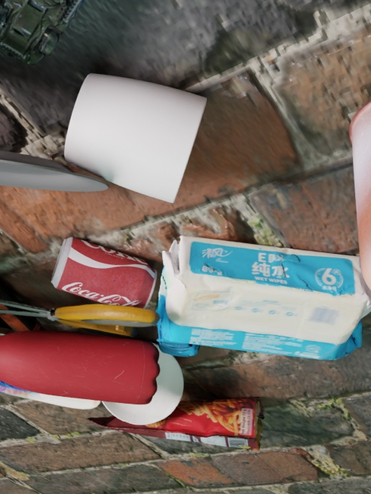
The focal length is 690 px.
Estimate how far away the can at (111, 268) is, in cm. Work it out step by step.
Edges: (56, 261), (156, 293)
Actual size ~ 10.5 cm
Apparent size = sqrt((156 - 56)**2 + (293 - 261)**2) = 105 px
Depth = focal length * actual size / apparent size = 690 * 10.5 / 105 = 69.0 cm
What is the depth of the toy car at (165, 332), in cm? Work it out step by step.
Edges: (157, 310), (196, 354)
Actual size ~ 6.6 cm
Apparent size = sqrt((196 - 157)**2 + (354 - 310)**2) = 59 px
Depth = focal length * actual size / apparent size = 690 * 6.6 / 59 = 77.2 cm
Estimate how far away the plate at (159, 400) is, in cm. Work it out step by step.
Edges: (115, 417), (175, 358)
Actual size ~ 10.2 cm
Apparent size = sqrt((175 - 115)**2 + (417 - 358)**2) = 84 px
Depth = focal length * actual size / apparent size = 690 * 10.2 / 84 = 83.8 cm
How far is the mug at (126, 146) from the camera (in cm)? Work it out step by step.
Edges: (71, 111), (192, 150)
Actual size ~ 9.7 cm
Apparent size = sqrt((192 - 71)**2 + (150 - 111)**2) = 127 px
Depth = focal length * actual size / apparent size = 690 * 9.7 / 127 = 52.7 cm
